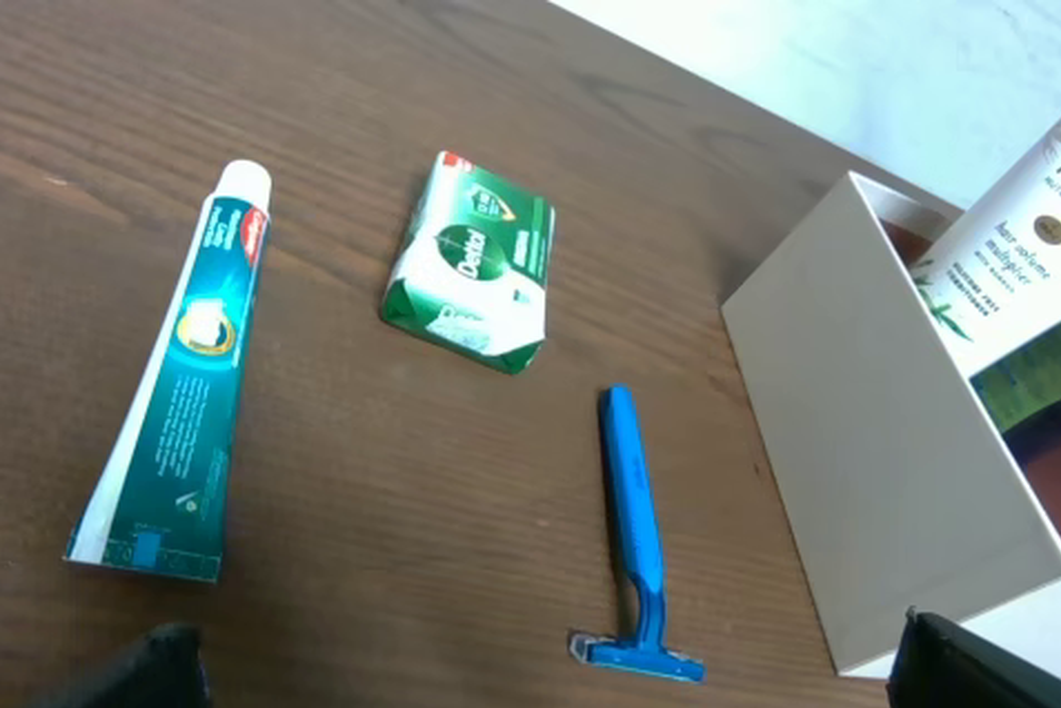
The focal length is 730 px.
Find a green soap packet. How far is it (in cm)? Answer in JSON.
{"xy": [468, 297], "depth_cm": 25.4}
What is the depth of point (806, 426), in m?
0.304
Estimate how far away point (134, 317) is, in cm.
22.0
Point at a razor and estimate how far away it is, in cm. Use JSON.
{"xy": [635, 653], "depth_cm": 21.7}
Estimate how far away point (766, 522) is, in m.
0.297
